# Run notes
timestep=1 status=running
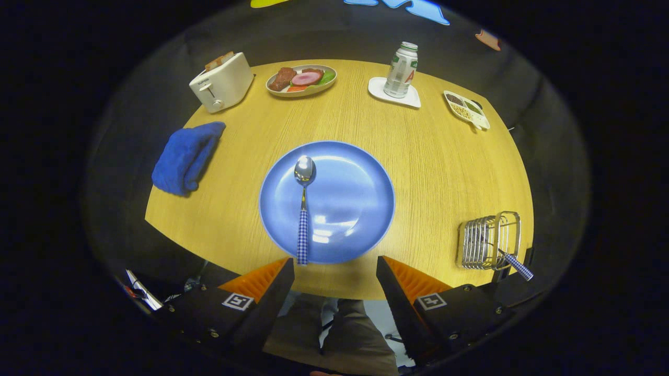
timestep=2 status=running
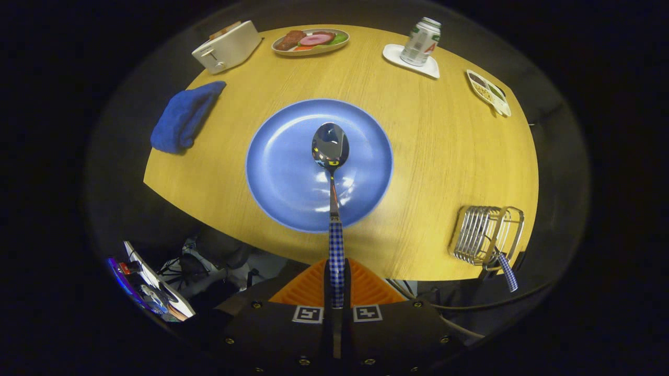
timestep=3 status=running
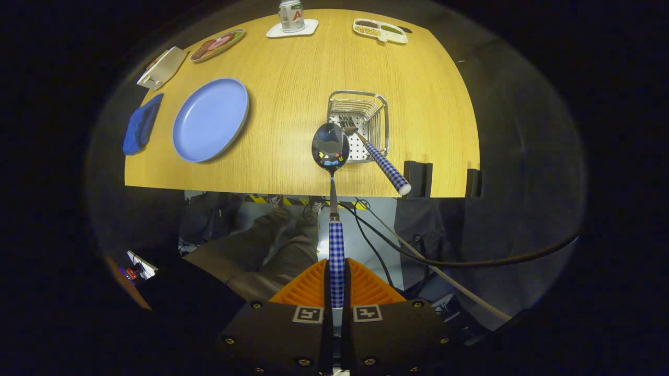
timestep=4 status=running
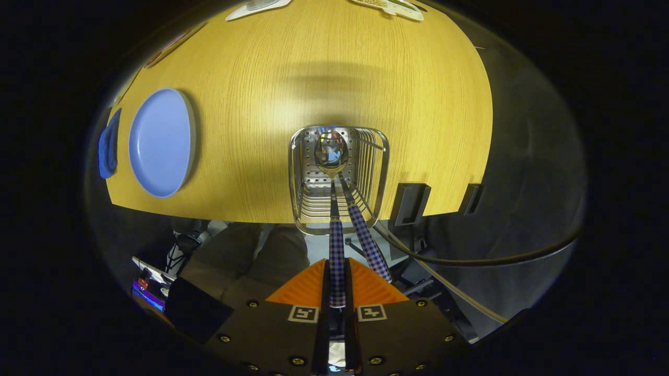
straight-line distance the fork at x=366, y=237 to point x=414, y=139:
17.8 centimetres
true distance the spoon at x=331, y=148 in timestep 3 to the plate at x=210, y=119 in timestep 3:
30.8 centimetres
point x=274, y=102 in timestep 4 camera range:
17.4 centimetres
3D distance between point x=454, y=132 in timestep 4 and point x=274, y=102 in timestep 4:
27.3 centimetres
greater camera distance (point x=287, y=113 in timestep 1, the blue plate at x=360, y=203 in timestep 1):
point x=287, y=113 in timestep 1
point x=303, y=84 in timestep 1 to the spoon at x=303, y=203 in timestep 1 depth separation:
11.0 centimetres
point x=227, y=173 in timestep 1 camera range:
29.3 centimetres
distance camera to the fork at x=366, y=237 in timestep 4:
13.4 centimetres
